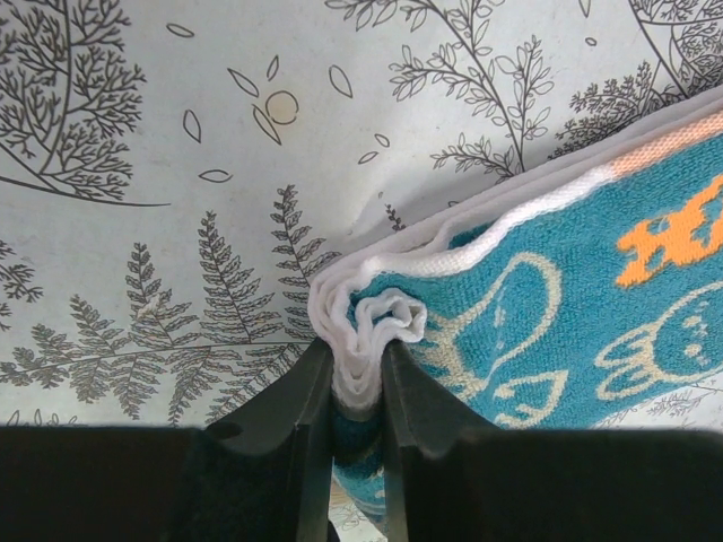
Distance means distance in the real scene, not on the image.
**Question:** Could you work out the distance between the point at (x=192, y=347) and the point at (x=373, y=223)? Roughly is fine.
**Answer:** roughly 6 cm

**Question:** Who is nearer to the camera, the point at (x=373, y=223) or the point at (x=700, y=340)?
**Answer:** It's the point at (x=373, y=223).

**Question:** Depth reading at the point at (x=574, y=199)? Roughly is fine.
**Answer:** 13 cm.

